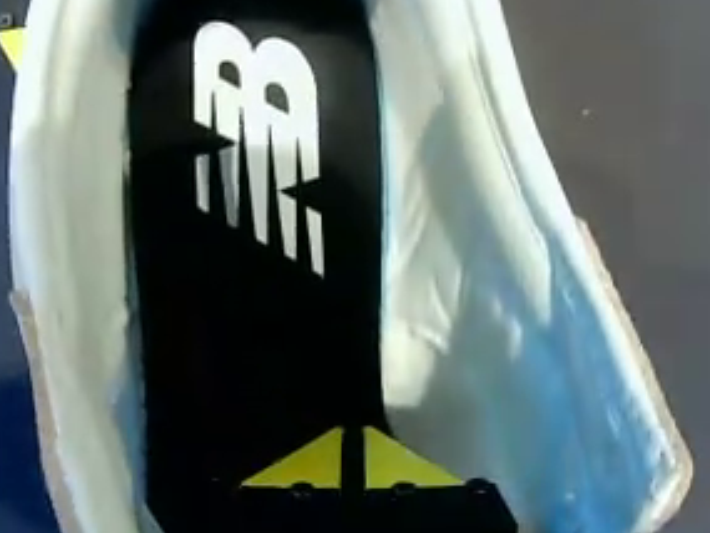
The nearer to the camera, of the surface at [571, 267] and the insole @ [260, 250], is the surface at [571, 267].
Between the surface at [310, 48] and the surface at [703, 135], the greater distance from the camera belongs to the surface at [703, 135].
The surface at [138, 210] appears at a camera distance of 11.1 centimetres.
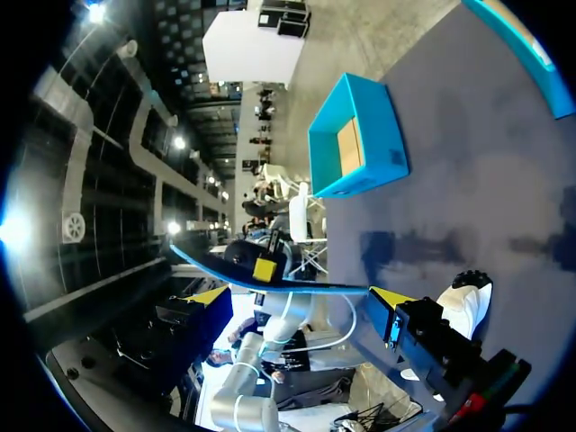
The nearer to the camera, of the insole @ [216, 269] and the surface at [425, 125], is the insole @ [216, 269].
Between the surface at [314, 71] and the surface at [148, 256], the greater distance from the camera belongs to the surface at [148, 256].
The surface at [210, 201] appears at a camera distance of 724.7 centimetres.
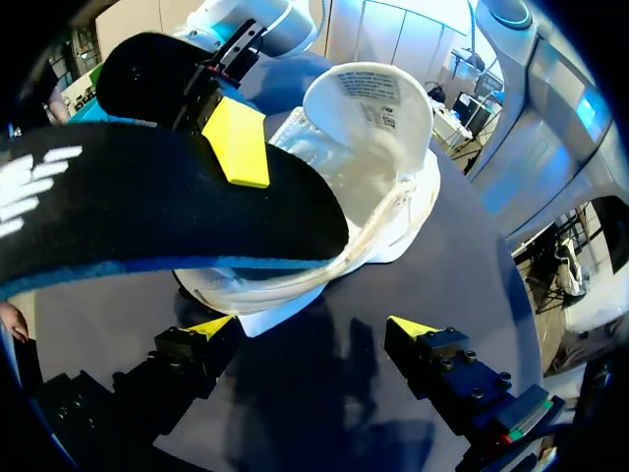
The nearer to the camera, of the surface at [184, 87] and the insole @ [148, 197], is the insole @ [148, 197].
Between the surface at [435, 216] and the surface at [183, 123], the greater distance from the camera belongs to the surface at [435, 216].
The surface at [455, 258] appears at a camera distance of 21.2 centimetres.
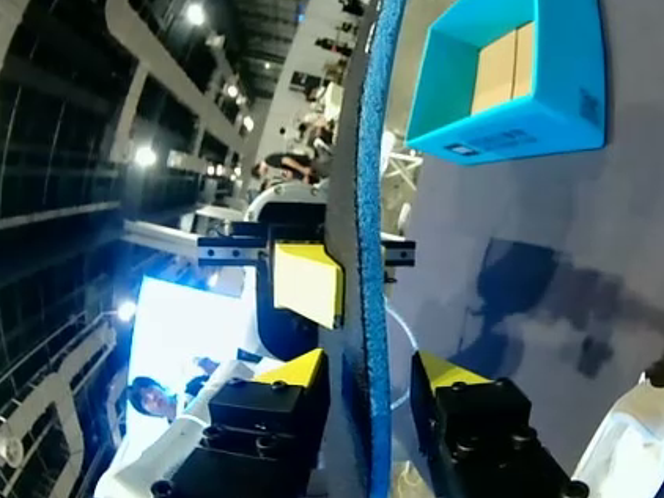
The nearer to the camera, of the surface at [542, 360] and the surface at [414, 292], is the surface at [542, 360].
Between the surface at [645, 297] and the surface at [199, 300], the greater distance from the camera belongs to the surface at [199, 300].
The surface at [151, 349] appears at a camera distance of 164.5 centimetres.
